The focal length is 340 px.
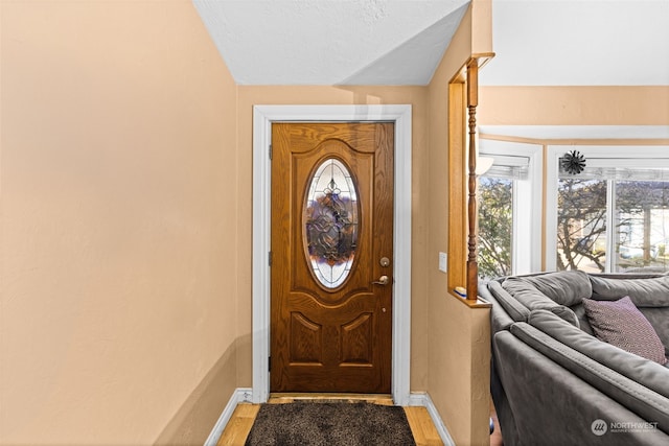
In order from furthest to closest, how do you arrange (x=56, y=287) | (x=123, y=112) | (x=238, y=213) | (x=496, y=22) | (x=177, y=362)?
(x=238, y=213), (x=496, y=22), (x=177, y=362), (x=123, y=112), (x=56, y=287)

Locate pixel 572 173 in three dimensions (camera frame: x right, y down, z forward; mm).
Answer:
(2253, -465, 3236)

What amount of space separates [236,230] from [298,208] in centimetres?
46

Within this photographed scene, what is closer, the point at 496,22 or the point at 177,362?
the point at 177,362

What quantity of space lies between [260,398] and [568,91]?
341 cm

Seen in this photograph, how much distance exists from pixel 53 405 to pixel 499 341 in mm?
1546

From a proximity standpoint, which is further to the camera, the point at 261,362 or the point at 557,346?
the point at 261,362

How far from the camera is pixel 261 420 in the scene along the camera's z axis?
2.19 meters

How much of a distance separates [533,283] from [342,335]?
1339mm

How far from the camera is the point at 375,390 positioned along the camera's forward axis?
2.45 m

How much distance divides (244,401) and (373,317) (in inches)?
42.7

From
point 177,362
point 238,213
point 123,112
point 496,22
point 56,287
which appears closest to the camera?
point 56,287

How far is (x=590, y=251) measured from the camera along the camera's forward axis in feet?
10.9

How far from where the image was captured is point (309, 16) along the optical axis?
172cm

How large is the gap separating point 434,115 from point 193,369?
2010mm

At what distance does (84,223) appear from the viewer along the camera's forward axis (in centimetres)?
94

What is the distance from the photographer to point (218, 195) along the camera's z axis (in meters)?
2.05

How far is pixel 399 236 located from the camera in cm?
238

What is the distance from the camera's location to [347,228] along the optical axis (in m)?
2.49

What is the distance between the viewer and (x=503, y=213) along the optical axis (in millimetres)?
3236

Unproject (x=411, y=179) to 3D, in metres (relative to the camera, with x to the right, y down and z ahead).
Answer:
(0.53, -0.31, 2.38)

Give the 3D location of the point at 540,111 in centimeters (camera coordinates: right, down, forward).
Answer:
(172, -93, 284)

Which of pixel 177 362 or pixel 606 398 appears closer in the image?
pixel 606 398
